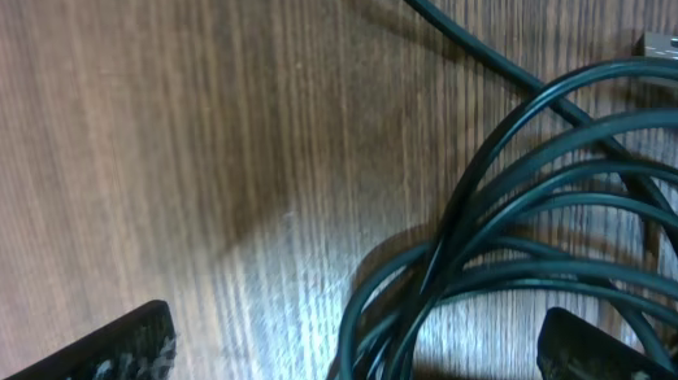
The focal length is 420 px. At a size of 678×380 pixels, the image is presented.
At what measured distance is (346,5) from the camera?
3.96 inches

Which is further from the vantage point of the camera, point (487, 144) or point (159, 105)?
point (159, 105)

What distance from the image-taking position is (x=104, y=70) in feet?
0.381

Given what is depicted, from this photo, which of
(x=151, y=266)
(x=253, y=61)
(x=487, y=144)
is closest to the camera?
(x=487, y=144)

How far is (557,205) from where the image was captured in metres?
0.095

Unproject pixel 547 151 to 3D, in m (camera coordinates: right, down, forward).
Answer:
(0.042, -0.008, 0.082)

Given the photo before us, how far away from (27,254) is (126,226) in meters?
0.037

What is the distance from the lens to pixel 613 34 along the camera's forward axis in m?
0.091

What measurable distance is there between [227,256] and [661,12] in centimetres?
12.5

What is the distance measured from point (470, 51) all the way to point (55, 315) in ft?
0.487

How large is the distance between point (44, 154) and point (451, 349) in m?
0.130

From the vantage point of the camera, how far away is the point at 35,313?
0.463ft

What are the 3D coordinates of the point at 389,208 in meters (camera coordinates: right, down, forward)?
(0.013, 0.005, 0.111)

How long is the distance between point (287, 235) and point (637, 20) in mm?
101

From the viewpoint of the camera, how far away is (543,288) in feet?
0.328

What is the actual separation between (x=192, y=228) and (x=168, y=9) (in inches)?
2.34

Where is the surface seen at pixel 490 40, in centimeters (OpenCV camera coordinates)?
(3.6, -3.5, 9.7)

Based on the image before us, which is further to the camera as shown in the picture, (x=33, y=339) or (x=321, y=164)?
(x=33, y=339)

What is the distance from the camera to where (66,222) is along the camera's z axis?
0.428 ft

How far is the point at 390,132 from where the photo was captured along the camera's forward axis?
0.106 metres

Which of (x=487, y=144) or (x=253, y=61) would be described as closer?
(x=487, y=144)

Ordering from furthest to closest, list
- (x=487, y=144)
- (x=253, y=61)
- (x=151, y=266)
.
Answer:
1. (x=151, y=266)
2. (x=253, y=61)
3. (x=487, y=144)

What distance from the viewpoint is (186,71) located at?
11.2 cm
